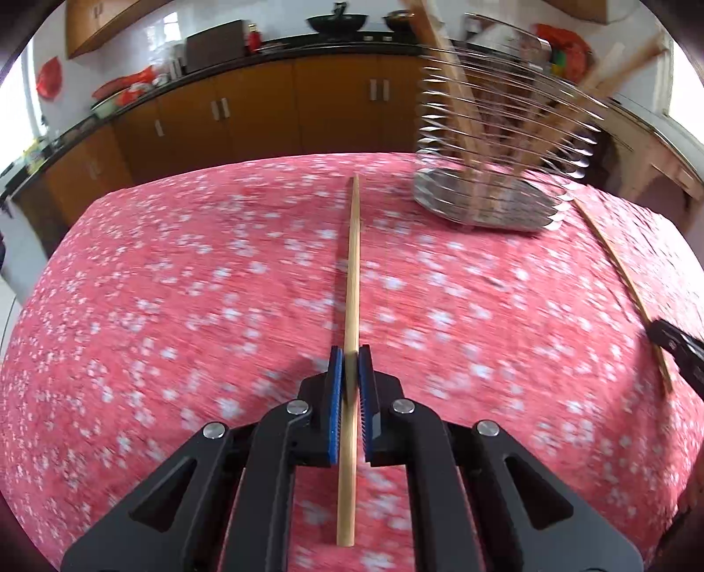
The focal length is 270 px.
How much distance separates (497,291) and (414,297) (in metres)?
0.06

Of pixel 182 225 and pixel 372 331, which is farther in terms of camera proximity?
pixel 182 225

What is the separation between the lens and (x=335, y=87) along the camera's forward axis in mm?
972

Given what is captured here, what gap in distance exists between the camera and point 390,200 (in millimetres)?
217

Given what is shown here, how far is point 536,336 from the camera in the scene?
13.2 cm

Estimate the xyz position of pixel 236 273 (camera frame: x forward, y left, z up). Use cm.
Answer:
(16.8, 7.6, 0.8)

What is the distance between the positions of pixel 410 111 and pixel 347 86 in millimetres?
316

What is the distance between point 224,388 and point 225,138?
55.30 inches

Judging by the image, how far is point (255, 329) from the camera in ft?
0.46

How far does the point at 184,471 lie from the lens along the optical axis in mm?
49

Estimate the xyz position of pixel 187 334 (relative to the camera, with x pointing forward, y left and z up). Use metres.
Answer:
(0.138, 0.097, -0.029)

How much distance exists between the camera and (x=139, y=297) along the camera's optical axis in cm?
15.7

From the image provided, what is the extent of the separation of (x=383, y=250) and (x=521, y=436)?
139mm

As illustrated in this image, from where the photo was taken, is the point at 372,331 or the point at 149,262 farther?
the point at 149,262

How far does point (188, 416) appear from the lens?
107 millimetres

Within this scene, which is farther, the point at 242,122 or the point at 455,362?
the point at 242,122

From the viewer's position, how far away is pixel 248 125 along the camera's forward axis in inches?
42.79

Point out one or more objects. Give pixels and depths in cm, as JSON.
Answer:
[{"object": "holder", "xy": [440, 193], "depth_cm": 20.3}, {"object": "wooden chopstick", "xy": [353, 264], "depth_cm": 16.2}]
